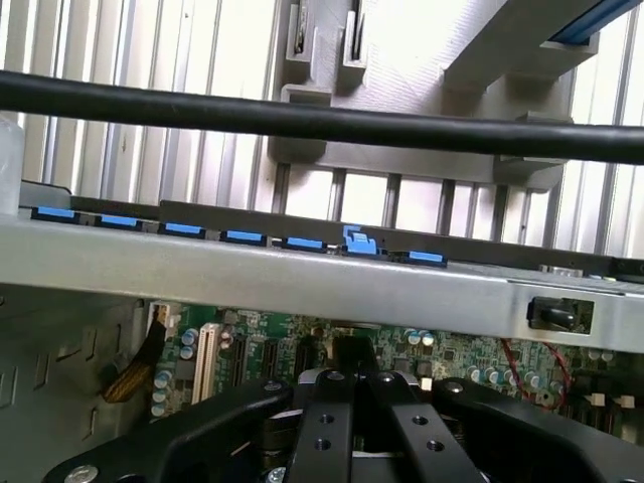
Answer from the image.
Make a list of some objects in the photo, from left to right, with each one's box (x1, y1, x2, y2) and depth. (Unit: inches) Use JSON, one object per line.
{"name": "blue plastic clip", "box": [36, 207, 75, 219], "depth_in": 4.9}
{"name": "blue plastic clip", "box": [101, 215, 138, 227], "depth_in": 5.0}
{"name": "black cable", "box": [102, 320, 166, 404], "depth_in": 7.6}
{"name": "green motherboard", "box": [150, 302, 620, 420], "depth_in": 9.7}
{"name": "blue plastic clip", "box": [165, 223, 202, 235], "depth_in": 5.0}
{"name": "blue plastic clip", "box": [225, 230, 263, 243], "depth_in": 5.1}
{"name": "blue plastic clip", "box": [286, 237, 323, 250], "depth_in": 5.1}
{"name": "blue plastic clip", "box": [343, 225, 377, 256], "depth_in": 5.6}
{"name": "blue plastic clip", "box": [409, 252, 445, 264], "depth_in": 5.2}
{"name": "red wire", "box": [501, 339, 572, 411], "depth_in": 10.6}

